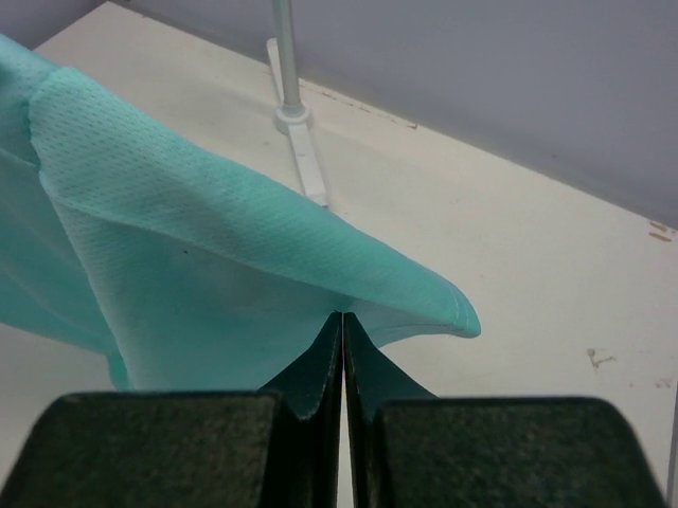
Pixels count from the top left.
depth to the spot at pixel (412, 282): 14.5 cm
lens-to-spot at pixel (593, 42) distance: 51.5 cm
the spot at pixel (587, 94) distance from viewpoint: 56.5 cm
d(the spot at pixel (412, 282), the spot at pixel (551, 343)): 44.4 cm
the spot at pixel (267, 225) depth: 11.5 cm
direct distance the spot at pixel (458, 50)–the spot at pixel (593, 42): 17.4 cm
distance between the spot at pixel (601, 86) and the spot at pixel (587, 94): 1.9 cm
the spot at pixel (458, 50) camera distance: 60.0 cm
